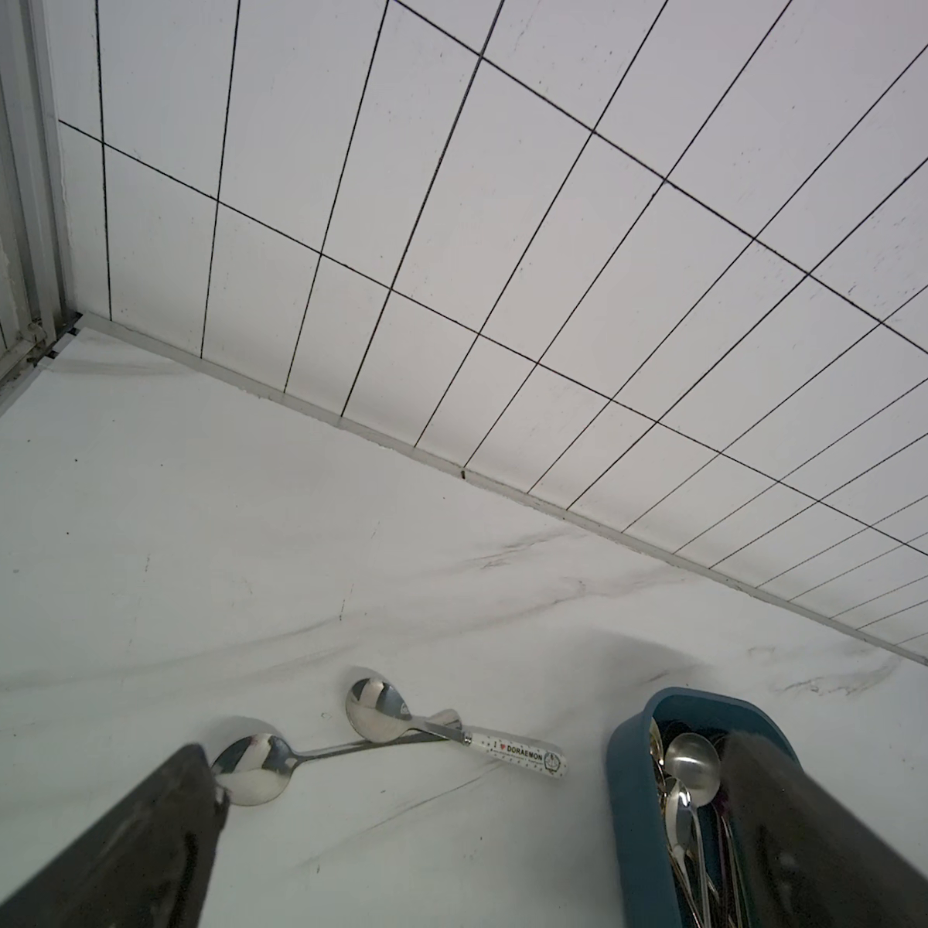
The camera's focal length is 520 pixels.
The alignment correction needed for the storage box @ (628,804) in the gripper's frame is 121 mm to the right and 285 mm down.
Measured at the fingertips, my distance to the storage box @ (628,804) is 353 mm.
